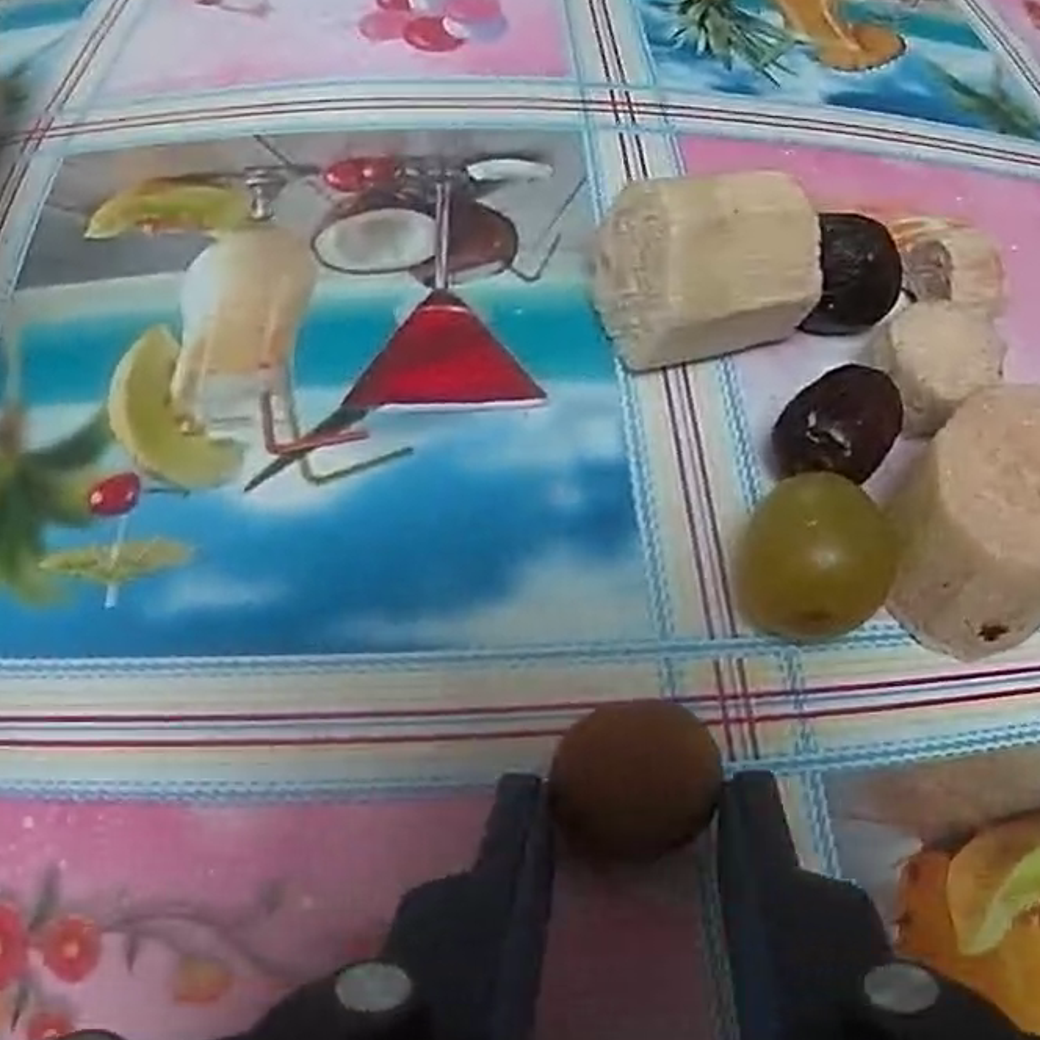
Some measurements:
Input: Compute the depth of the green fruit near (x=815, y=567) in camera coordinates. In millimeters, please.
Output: The camera is separated from the green fruit near (x=815, y=567) by 136 mm.
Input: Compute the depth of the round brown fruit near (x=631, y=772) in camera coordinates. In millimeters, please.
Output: The camera is separated from the round brown fruit near (x=631, y=772) by 115 mm.
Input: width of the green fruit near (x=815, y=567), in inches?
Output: The width across the green fruit near (x=815, y=567) works out to 0.9 in.
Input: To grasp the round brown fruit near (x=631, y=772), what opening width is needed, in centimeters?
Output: The width across the round brown fruit near (x=631, y=772) works out to 2.2 cm.
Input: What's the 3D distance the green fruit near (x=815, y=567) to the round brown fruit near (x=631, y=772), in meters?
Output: A straight line from the green fruit near (x=815, y=567) to the round brown fruit near (x=631, y=772) would be 0.041 m long.
